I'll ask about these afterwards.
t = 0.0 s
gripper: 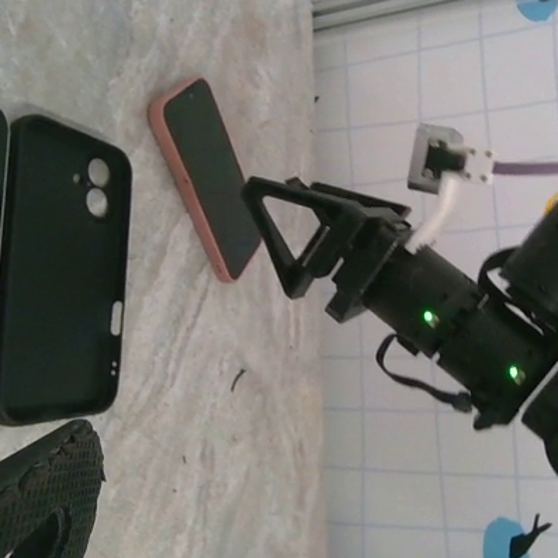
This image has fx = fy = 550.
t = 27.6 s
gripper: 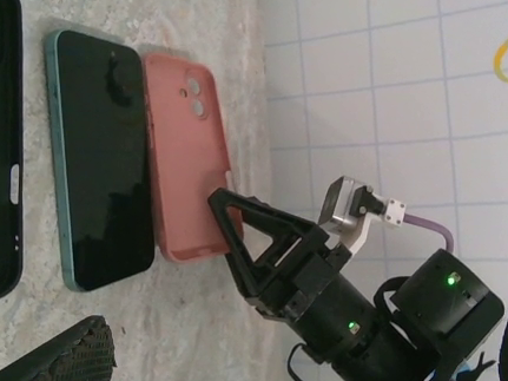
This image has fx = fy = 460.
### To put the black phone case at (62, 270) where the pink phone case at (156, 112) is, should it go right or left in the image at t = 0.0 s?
Right.

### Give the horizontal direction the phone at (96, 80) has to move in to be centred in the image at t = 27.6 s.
Right.

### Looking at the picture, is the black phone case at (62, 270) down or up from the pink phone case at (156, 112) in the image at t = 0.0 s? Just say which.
Down.

